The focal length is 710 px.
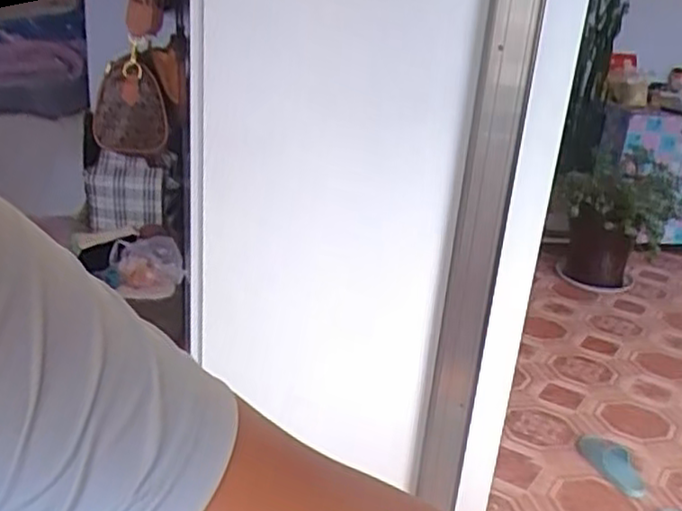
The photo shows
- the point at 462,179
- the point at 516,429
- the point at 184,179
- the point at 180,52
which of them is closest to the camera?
the point at 180,52

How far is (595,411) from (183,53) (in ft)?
5.629

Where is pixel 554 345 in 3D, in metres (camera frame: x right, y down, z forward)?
(0.765, 0.321, 2.546)

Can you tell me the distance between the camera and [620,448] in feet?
6.622

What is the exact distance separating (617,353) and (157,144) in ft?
6.278

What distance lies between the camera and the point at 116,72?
1197mm

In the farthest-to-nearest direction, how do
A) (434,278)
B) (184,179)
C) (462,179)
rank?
(184,179) → (434,278) → (462,179)

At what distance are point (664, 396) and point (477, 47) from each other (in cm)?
168.2

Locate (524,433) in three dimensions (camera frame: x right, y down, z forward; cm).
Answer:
(56.0, 54.3, 217.4)

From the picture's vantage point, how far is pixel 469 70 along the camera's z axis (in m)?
1.176

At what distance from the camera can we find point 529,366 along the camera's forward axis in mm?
2434

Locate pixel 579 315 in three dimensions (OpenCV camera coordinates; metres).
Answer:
(0.942, 0.236, 2.803)

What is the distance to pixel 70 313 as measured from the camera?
0.684 ft

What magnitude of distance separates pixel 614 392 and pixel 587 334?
0.339 meters

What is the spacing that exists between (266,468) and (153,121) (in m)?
1.077

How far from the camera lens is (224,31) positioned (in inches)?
42.18

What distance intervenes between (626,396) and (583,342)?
0.309 m

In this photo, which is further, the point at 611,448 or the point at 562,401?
the point at 562,401

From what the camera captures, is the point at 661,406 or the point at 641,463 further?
the point at 661,406

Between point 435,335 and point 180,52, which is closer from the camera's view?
point 180,52

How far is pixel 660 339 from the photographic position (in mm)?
2666

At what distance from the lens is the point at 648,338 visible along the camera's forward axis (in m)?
2.641

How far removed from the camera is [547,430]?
2131mm
